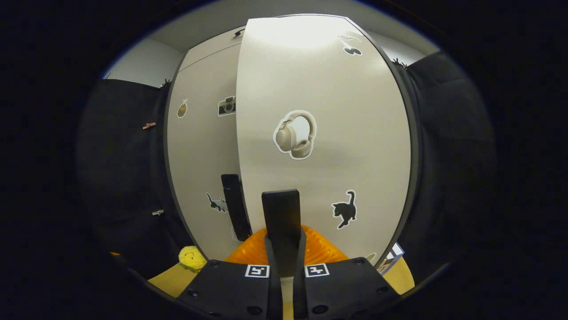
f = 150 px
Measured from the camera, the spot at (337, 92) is 12.5cm away.
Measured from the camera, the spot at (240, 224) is 21.2cm away.
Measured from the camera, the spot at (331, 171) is 13.9cm away.
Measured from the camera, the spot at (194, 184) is 26.1cm away.
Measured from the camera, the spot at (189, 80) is 23.0cm away.
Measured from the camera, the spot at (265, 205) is 11.1cm away.
